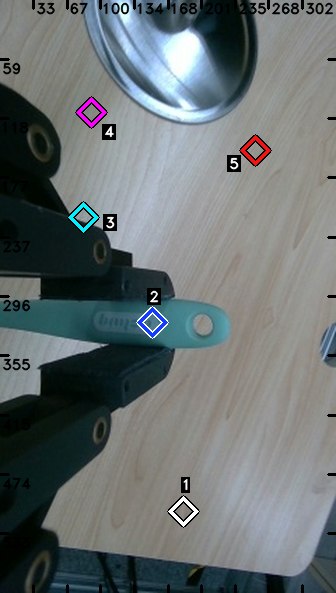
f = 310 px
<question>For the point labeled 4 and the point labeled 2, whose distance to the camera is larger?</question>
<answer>point labeled 4</answer>
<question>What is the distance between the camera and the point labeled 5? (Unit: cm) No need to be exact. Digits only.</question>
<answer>27</answer>
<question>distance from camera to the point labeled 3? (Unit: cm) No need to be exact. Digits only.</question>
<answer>22</answer>
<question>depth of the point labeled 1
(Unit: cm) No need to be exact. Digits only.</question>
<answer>27</answer>
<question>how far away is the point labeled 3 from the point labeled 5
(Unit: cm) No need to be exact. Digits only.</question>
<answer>17</answer>
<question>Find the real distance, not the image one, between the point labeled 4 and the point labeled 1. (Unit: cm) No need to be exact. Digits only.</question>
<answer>34</answer>
